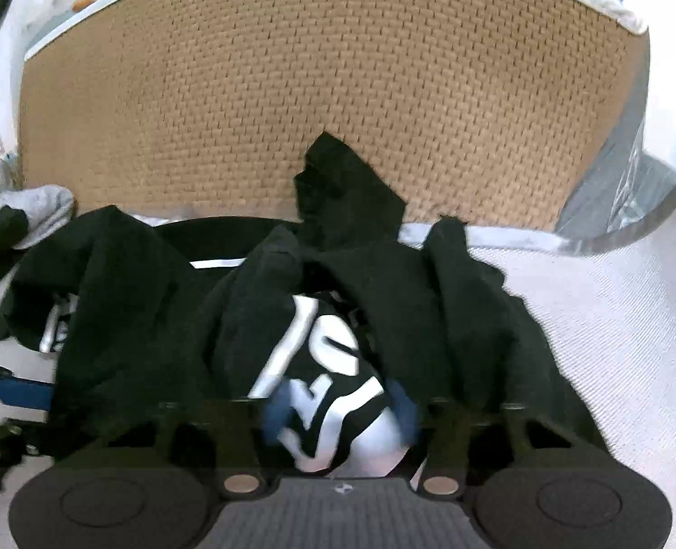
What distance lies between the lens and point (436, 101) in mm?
308

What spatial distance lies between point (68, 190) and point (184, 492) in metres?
0.64

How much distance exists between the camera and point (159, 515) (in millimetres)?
37

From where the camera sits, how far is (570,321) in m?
0.24

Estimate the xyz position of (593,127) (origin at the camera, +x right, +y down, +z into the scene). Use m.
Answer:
(0.286, -0.176, 0.268)

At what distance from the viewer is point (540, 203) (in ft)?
1.02

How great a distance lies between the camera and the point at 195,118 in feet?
1.21

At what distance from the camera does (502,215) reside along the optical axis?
324 mm

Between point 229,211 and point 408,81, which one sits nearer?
point 408,81

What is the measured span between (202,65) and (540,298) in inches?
18.38

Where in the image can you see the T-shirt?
(159, 326)

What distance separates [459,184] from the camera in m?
0.33

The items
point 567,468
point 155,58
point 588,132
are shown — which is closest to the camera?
point 567,468

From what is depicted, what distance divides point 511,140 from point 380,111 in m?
0.14

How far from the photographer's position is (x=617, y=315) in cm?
23.3

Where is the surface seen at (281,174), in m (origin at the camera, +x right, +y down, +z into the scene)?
(-0.065, -0.117, 0.373)

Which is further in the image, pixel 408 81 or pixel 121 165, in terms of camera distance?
pixel 121 165

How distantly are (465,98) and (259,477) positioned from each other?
366 millimetres
